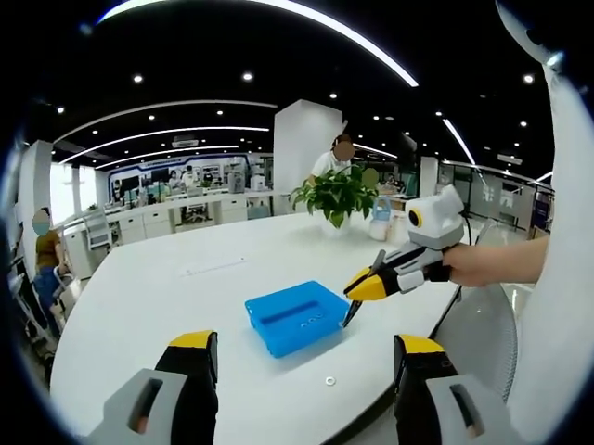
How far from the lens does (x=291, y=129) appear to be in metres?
3.034

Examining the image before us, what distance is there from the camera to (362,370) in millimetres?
257

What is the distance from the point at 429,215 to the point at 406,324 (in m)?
0.261

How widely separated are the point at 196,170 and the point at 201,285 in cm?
588.5

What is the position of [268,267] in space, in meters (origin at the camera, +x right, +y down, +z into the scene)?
(-0.128, 0.085, 0.612)

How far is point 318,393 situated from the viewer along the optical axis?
0.721 ft

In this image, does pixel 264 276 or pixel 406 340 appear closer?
pixel 406 340

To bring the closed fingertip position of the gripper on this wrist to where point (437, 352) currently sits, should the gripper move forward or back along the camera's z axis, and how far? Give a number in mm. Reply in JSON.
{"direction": "back", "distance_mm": 43}

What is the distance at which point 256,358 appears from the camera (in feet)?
0.918

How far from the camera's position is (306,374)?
0.255m

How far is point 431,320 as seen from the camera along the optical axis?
1.154 feet

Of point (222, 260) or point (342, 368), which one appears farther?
point (222, 260)

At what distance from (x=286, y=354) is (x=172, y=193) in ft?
19.393

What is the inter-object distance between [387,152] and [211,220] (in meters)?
5.125

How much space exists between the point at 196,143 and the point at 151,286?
5.961 meters

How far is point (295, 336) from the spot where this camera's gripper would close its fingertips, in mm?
194

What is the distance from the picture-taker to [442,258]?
20.1 cm

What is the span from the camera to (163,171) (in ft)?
13.233

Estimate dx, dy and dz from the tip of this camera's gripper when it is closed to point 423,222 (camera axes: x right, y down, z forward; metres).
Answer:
(0.142, -0.081, 0.103)

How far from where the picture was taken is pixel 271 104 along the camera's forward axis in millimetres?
3210

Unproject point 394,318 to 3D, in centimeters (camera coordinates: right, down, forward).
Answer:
(18.7, 17.0, 37.5)

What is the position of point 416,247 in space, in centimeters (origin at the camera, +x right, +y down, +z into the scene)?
(15.2, 1.0, 24.9)

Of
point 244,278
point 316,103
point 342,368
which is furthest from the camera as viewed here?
point 316,103

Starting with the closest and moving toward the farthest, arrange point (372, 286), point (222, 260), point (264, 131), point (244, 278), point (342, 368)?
1. point (372, 286)
2. point (342, 368)
3. point (244, 278)
4. point (222, 260)
5. point (264, 131)

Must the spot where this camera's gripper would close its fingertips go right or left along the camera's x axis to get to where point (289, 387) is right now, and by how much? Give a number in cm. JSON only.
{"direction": "left", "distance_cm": 3.3}

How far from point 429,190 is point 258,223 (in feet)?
19.004

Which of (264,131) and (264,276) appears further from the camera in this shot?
(264,131)
